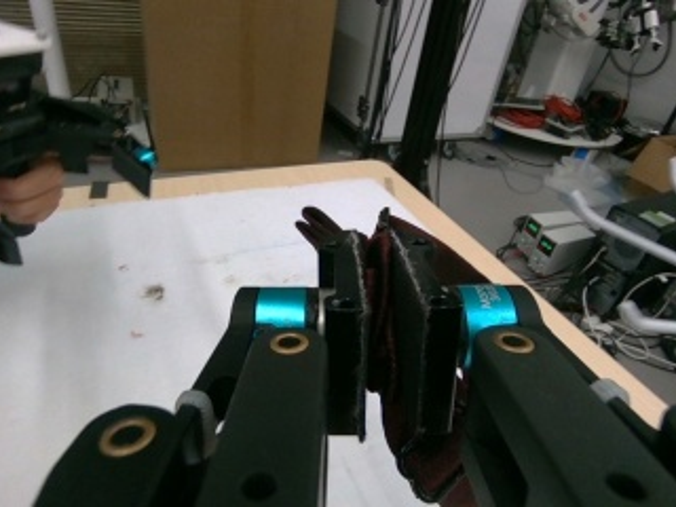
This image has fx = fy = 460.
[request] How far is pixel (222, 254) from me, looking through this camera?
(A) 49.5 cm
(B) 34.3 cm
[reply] A
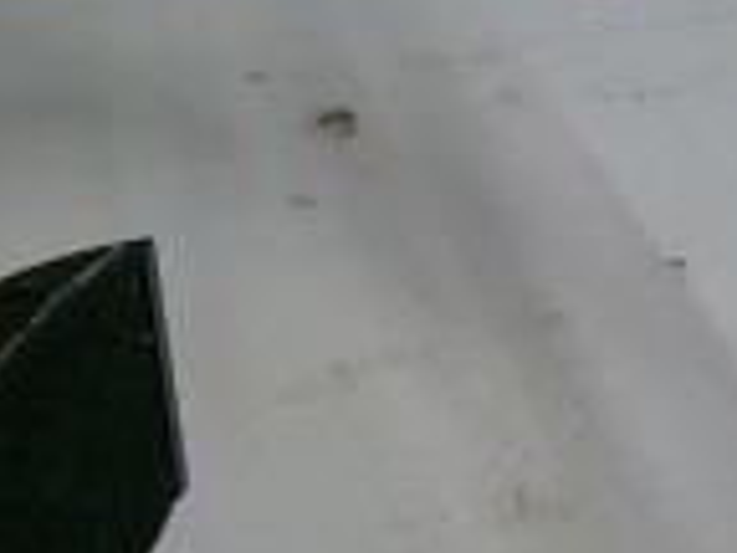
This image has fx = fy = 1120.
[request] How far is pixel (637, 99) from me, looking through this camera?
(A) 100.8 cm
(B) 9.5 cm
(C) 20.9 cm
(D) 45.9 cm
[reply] D
